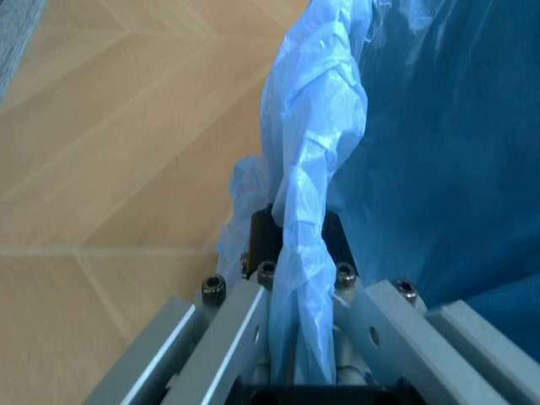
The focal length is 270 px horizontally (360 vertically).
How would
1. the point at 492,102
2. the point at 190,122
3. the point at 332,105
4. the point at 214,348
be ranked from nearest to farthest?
the point at 214,348 < the point at 332,105 < the point at 492,102 < the point at 190,122

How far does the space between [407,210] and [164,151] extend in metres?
0.435

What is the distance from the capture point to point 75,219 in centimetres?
45.1

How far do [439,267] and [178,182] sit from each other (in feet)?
1.355

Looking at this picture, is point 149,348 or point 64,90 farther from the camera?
point 64,90

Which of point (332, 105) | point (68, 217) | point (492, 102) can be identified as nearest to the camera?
point (332, 105)

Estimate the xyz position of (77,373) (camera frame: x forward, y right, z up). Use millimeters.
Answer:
(366, -261, -174)

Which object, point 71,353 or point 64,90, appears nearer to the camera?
point 71,353

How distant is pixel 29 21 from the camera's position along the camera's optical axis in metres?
0.629

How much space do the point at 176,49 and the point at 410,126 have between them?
0.580 m

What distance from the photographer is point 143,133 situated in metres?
0.530

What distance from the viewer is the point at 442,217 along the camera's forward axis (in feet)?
0.722

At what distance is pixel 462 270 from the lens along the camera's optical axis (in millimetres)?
214

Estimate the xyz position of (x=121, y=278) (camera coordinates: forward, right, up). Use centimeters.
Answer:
(42.0, -23.0, -8.7)

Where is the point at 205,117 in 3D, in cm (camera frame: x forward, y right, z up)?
(55.5, -12.9, 13.3)

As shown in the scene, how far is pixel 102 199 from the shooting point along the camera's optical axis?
46.9 cm

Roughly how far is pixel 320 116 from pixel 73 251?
0.476 m

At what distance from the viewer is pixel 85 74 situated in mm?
581

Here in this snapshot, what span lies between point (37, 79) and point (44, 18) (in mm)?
158

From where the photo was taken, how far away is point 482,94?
0.568 feet

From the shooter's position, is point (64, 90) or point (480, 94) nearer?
point (480, 94)

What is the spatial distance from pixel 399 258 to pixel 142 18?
0.714 m

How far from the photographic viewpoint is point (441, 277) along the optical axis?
22.4 cm
